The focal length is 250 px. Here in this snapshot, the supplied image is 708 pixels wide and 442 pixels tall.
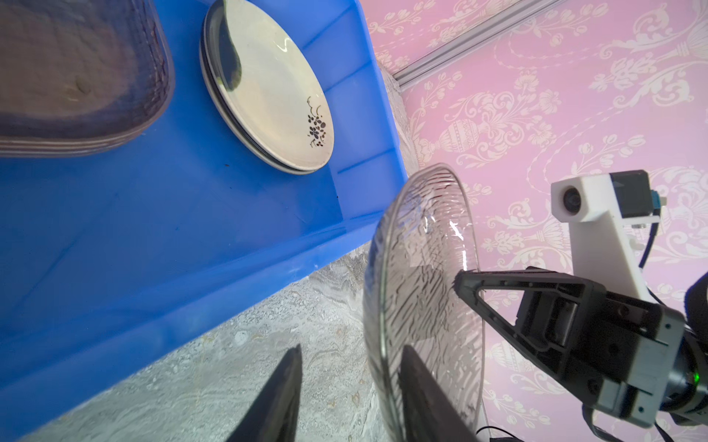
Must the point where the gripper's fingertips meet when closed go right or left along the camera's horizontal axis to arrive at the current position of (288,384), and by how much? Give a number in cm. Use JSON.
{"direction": "left", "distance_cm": 1.8}

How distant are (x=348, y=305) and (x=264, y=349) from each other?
12.3cm

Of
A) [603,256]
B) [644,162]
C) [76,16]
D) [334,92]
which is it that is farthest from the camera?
[644,162]

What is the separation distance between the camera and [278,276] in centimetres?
11.7

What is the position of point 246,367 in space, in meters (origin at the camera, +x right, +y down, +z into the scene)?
(-0.081, 0.109, 0.192)

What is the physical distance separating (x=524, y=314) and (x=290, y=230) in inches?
8.34

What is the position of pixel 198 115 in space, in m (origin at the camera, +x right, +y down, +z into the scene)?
(-0.121, -0.075, 0.196)

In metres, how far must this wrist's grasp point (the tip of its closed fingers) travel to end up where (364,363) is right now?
0.246

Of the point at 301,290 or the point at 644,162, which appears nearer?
the point at 301,290

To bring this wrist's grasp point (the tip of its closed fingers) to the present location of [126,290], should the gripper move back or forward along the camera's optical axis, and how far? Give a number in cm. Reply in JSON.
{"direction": "forward", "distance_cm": 4.7}

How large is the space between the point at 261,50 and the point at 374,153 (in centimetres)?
15.1

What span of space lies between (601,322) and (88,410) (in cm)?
29.4

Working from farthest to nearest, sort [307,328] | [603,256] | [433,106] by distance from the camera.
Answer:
[433,106] > [307,328] > [603,256]

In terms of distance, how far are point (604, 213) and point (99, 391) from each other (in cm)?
27.0

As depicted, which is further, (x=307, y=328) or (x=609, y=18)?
(x=609, y=18)

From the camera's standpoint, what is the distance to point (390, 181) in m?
0.289

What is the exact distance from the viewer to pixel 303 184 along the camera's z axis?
0.911 feet

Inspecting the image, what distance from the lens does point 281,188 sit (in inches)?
9.87

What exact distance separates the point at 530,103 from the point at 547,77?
0.056m

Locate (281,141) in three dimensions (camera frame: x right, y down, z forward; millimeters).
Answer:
(-67, -68, 237)

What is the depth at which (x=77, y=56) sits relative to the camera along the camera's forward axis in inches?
5.16

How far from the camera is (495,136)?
0.627m

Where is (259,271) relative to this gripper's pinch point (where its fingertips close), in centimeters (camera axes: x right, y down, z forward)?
(-4.0, -2.9, 1.5)

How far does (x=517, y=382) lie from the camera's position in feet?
2.126

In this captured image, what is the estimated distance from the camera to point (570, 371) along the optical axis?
0.519ft

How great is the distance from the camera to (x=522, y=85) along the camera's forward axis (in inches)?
23.17
